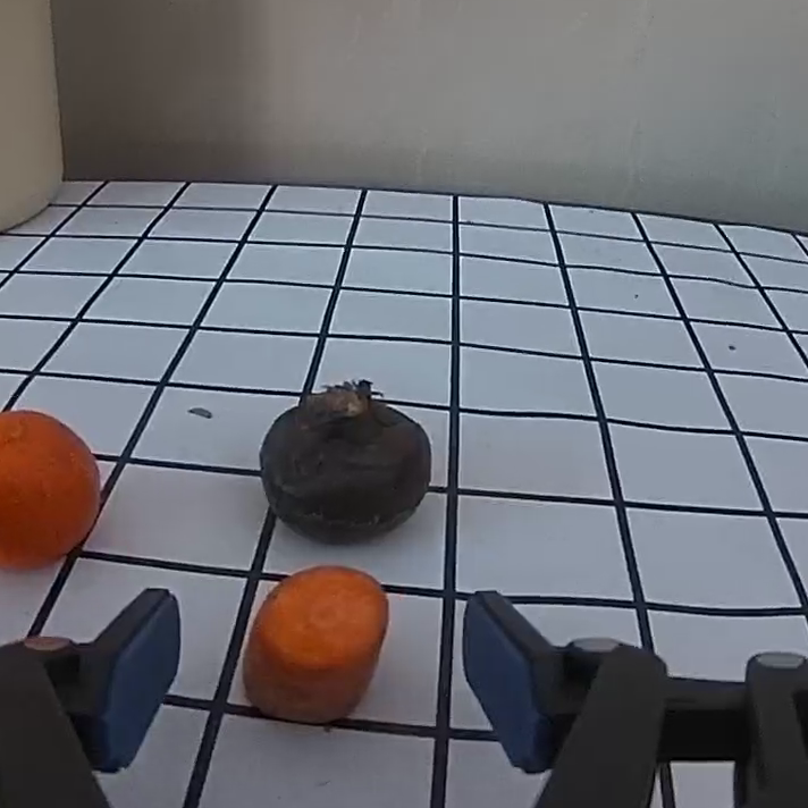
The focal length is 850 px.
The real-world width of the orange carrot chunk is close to 26 mm.
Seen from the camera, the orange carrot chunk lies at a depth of 160 mm.
